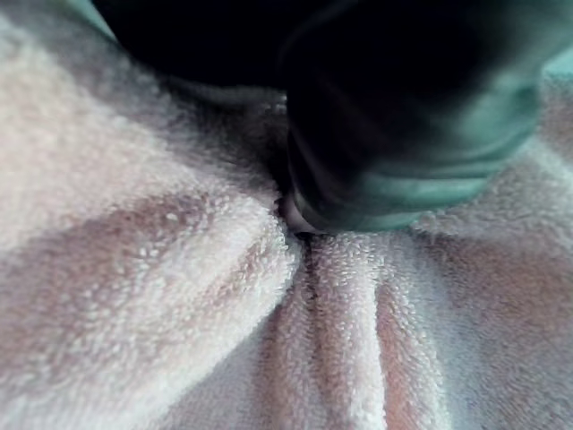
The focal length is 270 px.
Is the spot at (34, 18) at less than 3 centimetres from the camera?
no
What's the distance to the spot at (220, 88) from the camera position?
8.7 centimetres
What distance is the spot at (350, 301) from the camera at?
7.7 centimetres
